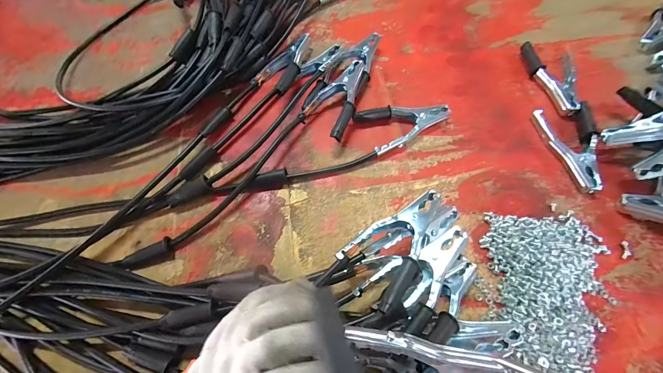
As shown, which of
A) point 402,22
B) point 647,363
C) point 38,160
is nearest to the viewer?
point 647,363

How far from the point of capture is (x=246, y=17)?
1.697ft

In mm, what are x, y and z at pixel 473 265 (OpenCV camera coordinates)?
(171, 96, 351)

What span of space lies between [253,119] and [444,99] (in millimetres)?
317

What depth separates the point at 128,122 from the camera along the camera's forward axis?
0.454 meters

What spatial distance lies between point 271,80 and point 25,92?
1.523 feet

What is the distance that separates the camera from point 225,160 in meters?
0.454

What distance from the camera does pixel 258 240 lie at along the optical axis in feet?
1.291

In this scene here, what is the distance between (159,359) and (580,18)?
2.869ft

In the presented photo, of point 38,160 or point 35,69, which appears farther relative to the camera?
point 35,69

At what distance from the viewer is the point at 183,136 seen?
0.479m

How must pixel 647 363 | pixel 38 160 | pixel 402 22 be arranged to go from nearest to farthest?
1. pixel 647 363
2. pixel 38 160
3. pixel 402 22

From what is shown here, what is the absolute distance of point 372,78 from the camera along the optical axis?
0.507 meters

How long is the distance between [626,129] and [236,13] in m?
0.621

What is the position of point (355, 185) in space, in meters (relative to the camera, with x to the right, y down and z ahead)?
(0.035, -0.001, 0.422)

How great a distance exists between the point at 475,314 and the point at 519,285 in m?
0.063

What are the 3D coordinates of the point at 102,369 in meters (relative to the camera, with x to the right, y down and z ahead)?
(-0.265, 0.213, 0.337)

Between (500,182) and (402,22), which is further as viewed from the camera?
(402,22)

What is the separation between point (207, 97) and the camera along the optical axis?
1.610 feet

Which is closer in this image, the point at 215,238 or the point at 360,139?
the point at 215,238

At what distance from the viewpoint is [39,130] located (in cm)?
45.9

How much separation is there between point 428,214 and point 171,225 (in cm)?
34.4

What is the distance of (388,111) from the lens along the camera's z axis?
0.453m
